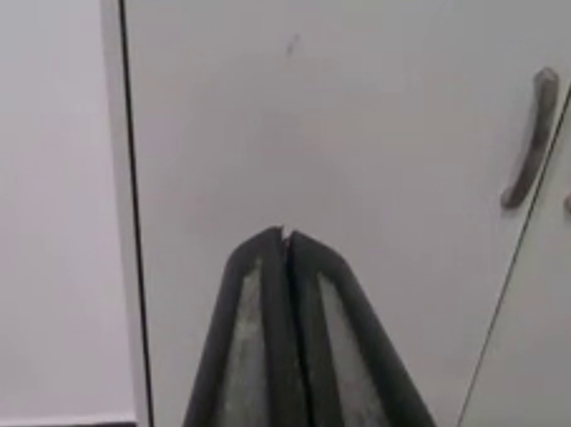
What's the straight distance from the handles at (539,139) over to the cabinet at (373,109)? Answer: 11.2 cm
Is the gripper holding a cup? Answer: No, it isn't holding a cup.
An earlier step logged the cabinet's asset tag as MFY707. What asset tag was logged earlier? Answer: The asset tag logged earlier was MFY707.
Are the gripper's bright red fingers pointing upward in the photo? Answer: They point upward, but they're black and grey.
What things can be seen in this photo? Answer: A white cabinet with metal handles, a white surface on the left, and the gripper's dark fingers are in view.
